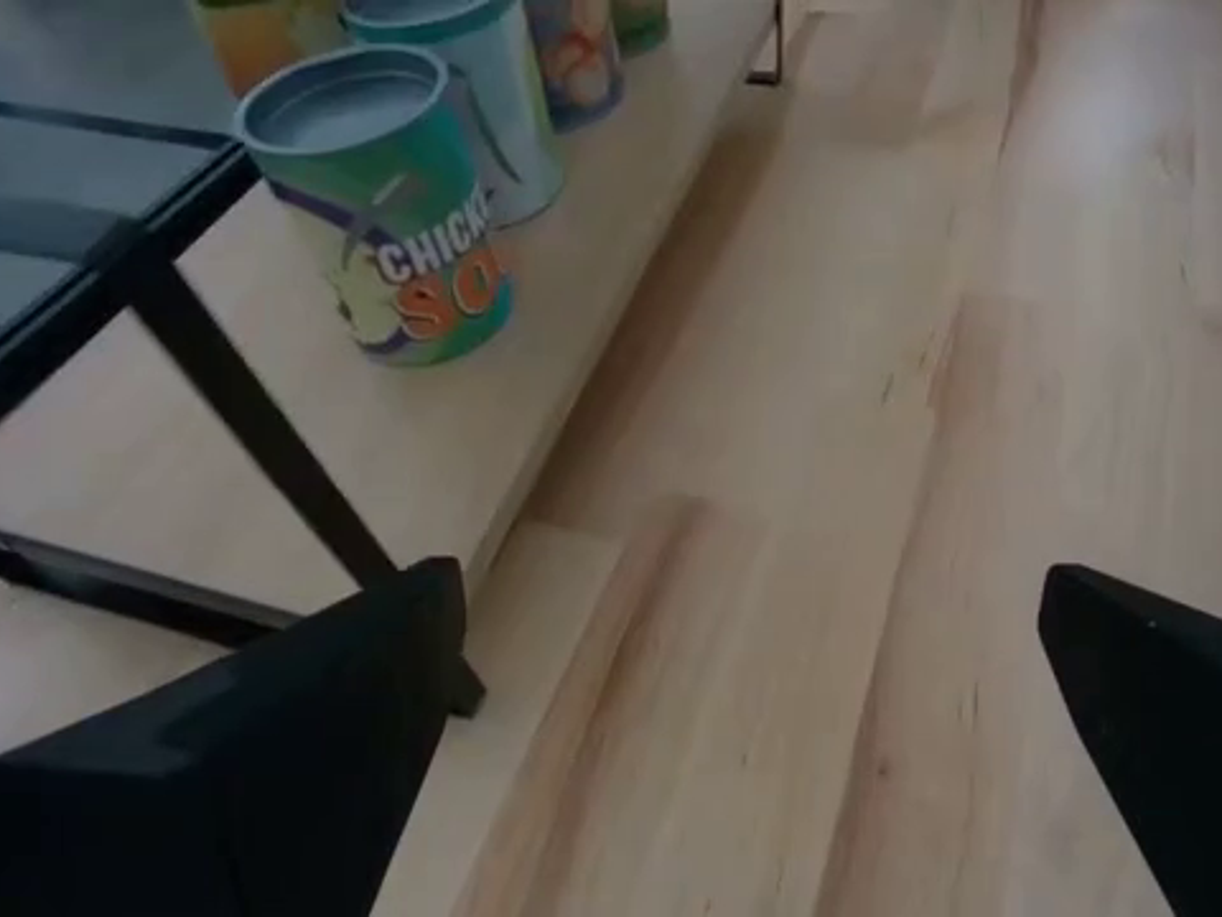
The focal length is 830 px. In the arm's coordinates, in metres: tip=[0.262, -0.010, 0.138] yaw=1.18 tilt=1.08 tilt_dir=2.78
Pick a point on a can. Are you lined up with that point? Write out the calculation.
Can: at (350, 131)
Going straight down, the gripper lands at: (768, 899)
Gap right in the image ~ -0.118 m
Gap up in the image ~ 0.185 m
Image right, in the arm's axes = (cos(yaw), sin(yaw)) = (cos(1.18), sin(1.18)) = (0.381, 0.925)
Image up, in the arm's axes = (-sin(yaw), cos(yaw)) = (-0.925, 0.381)
Move = gap right * image right + gap up * image up = -0.118 * (0.381, 0.925) + 0.185 * (-0.925, 0.381) = (-0.216, -0.039) m
Goal = tip + move = (0.262, -0.010) + (-0.216, -0.039) = (0.046, -0.049) m
Distance to move = sqrt((-0.216)**2 + (-0.039)**2) = 0.219 m
Lined up (within 0.02 m)? 0.219 >= 0.02, so no
